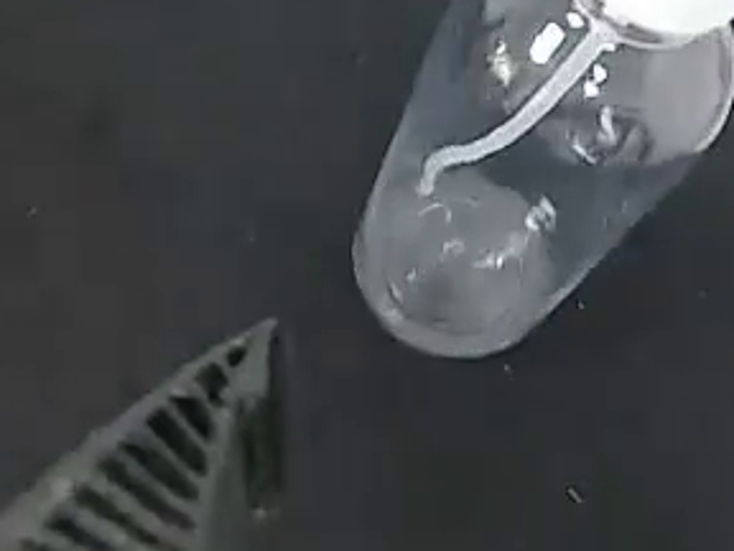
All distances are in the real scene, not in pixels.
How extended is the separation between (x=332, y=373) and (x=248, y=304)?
0.02 metres

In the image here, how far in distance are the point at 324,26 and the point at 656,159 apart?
0.11 m

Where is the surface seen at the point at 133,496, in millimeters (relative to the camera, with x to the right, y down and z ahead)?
(-21, 20, 106)

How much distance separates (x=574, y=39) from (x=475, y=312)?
2.63 inches

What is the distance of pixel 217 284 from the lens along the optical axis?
218 mm

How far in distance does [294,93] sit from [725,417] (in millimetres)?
107

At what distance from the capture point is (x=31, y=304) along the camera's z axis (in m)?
0.21

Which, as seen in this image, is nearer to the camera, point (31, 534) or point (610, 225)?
point (31, 534)

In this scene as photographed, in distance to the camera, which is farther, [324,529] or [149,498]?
[324,529]

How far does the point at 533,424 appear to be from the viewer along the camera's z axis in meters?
0.22

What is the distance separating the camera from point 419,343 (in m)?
0.22

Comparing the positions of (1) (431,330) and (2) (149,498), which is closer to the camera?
(2) (149,498)

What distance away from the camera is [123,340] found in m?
0.21

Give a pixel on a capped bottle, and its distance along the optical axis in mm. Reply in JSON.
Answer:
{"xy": [533, 159], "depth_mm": 154}

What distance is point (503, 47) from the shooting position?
0.483 ft

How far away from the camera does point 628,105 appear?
14.3cm

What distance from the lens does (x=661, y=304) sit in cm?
22.9

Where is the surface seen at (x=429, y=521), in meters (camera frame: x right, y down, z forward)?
(0.011, 0.044, 0.209)
